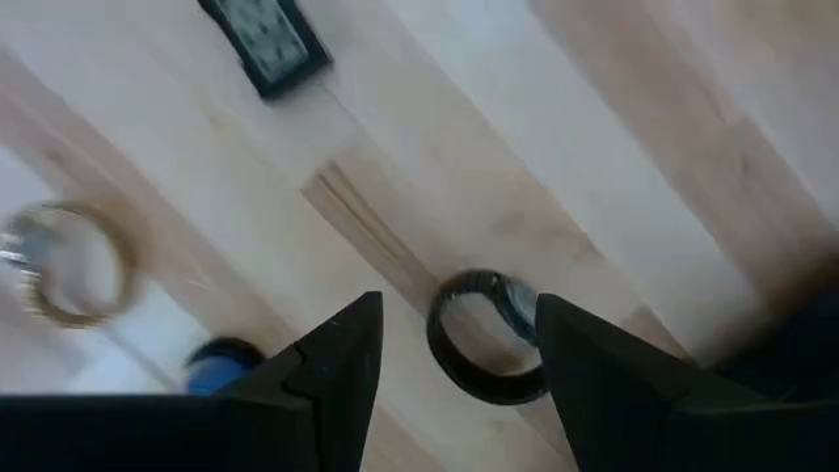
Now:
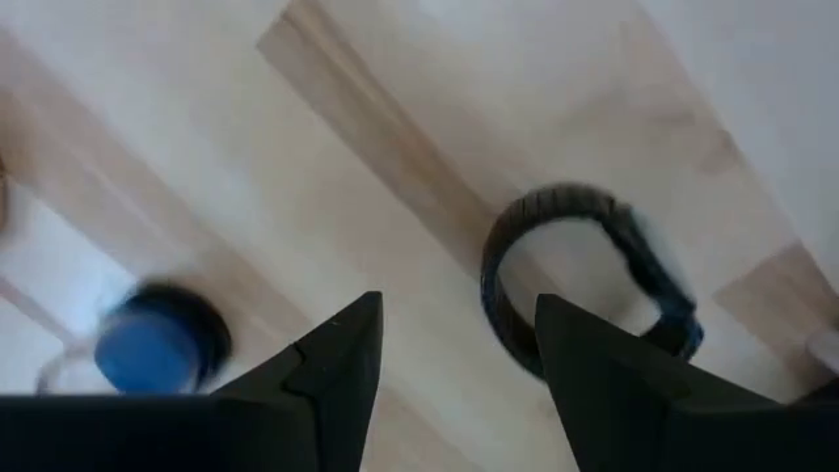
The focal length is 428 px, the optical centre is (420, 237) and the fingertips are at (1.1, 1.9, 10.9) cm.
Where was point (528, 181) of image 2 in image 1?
[464, 267]
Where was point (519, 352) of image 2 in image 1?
[462, 382]
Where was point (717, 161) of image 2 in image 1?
[582, 259]
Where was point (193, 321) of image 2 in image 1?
[248, 363]
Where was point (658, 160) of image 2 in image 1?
[544, 257]
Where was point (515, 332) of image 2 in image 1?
[456, 366]
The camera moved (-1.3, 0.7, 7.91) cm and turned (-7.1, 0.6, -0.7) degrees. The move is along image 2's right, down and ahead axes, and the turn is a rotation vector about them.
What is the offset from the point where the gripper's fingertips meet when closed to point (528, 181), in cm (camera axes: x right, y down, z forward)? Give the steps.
Match in image 1: (464, 267)
Lens distortion: small
With the camera's turn undone = (464, 267) rotated by (7.1, -0.6, 0.7) degrees = (459, 214)
Disparity in x = 459 - 528 = -69 px
Pixels from centre = 459 - 420 = 39 px
Depth = (focal length × move right - pixels from centre × move ahead) / disparity = (428 × (-1.3) - 39 × 7.91) / (-69) = (-556.4 - 308.49) / (-69) = -864.89 / (-69) = 12.5 cm
Right of the camera = (x - centre x) × depth / focal length = (528 - 420) × 12.5 / 428 = 3.2 cm
Down from the camera = (y - centre y) × depth / focal length = (181 - 237) × 12.5 / 428 = -1.6 cm
Offset = (right, down, depth) - fingertips = (3.2, -1.6, 12.5) - (1.1, 1.9, 10.9) = (2.1, -3.5, 1.6) cm
Between the fingers? no
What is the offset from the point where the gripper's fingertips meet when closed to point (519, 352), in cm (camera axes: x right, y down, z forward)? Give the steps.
Match in image 1: (462, 382)
Lens distortion: small
With the camera's turn undone = (462, 382) rotated by (7.1, -0.6, 0.7) degrees = (455, 325)
Disparity in x = 455 - 519 = -64 px
Pixels from centre = 455 - 420 = 35 px
Depth = (focal length × move right - pixels from centre × move ahead) / disparity = (428 × (-1.3) - 35 × 7.91) / (-64) = (-556.4 - 276.85) / (-64) = -833.25 / (-64) = 13.0 cm
Right of the camera = (x - centre x) × depth / focal length = (519 - 420) × 13.0 / 428 = 3.0 cm
Down from the camera = (y - centre y) × depth / focal length = (352 - 237) × 13.0 / 428 = 3.5 cm
Offset = (right, down, depth) - fingertips = (3.0, 3.5, 13.0) - (1.1, 1.9, 10.9) = (1.9, 1.6, 2.1) cm
Between the fingers? no
